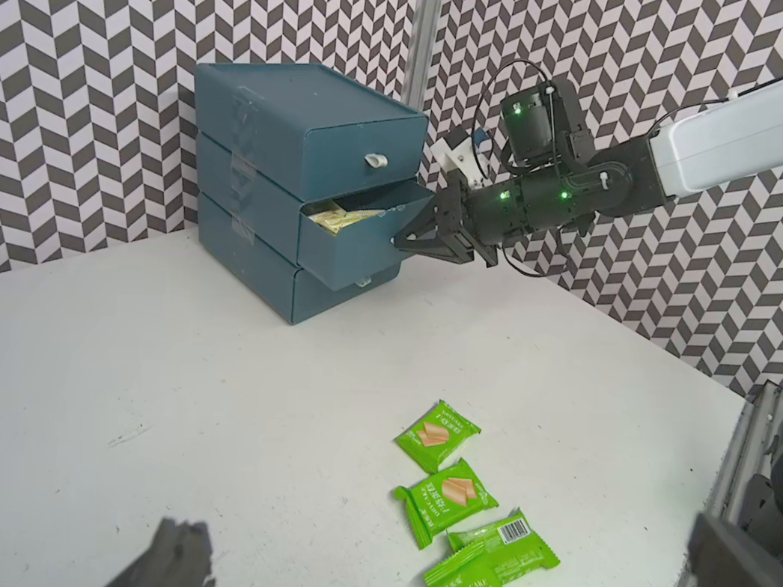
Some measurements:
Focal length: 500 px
**What's the approach distance from the fingertips to the bright green cookie packet at (x=519, y=550)?**
0.202 meters

**How far left or right of the fingertips is the bright green cookie packet at (x=519, y=550)?**
right by 0.079 meters

**Up or down in my own frame, to aim at the bright green cookie packet at (x=519, y=550)?**
down

